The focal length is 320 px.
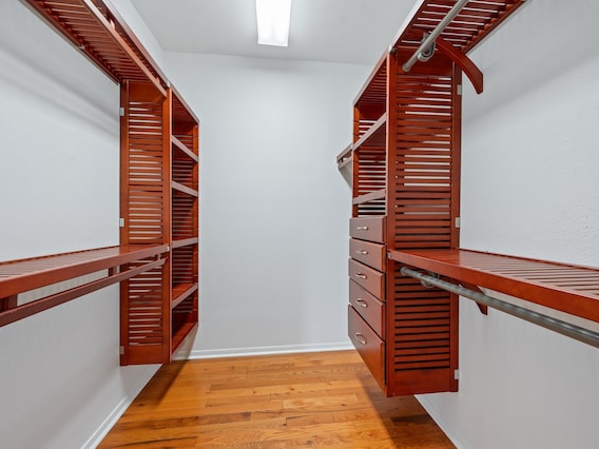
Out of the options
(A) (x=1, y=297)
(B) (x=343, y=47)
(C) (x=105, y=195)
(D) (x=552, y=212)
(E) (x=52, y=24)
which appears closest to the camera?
(A) (x=1, y=297)

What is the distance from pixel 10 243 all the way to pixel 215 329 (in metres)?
1.79

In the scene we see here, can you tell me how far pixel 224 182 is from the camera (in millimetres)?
2656

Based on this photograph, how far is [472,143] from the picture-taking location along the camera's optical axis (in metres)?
1.41

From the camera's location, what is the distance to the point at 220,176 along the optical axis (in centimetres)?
265

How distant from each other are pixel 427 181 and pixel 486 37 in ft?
2.09

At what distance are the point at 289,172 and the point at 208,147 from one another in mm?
702

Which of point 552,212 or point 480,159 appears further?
point 480,159

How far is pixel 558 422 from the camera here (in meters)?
0.96

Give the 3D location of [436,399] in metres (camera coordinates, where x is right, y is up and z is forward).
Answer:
(0.77, -0.99, 1.76)

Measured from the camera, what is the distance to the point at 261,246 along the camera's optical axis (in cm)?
269

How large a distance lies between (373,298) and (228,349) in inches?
63.3

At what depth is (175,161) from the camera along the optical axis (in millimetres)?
2452

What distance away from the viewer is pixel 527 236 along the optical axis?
1.11 metres

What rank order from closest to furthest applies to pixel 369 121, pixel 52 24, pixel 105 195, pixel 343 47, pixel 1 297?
pixel 1 297 → pixel 52 24 → pixel 105 195 → pixel 369 121 → pixel 343 47

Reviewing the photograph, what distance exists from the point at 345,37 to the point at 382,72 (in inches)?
39.5

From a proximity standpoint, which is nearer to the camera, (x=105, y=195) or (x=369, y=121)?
(x=105, y=195)

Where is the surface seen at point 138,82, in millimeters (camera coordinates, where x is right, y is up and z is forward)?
(-909, 803, 1813)

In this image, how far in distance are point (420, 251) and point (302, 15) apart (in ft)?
5.87

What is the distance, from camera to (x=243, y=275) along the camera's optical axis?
8.78 feet

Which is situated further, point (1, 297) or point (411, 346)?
point (411, 346)

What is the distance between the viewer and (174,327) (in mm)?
2420

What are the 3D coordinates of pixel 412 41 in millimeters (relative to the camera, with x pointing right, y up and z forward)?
(506, 815, 1401)
